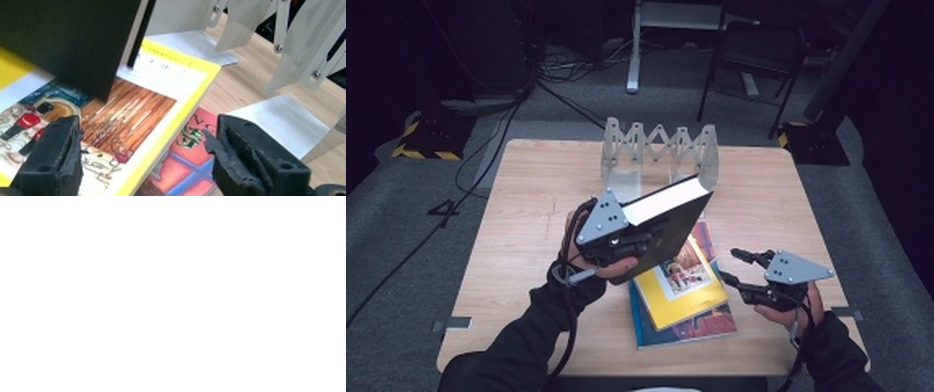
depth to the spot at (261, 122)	36.3 cm
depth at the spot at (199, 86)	24.3 cm
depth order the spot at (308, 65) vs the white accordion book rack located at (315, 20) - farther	the spot at (308, 65)
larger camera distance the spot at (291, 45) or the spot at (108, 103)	the spot at (291, 45)
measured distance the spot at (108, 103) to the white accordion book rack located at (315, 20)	22.9 cm
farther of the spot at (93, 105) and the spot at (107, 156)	the spot at (93, 105)
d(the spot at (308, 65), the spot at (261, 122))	10.0 cm
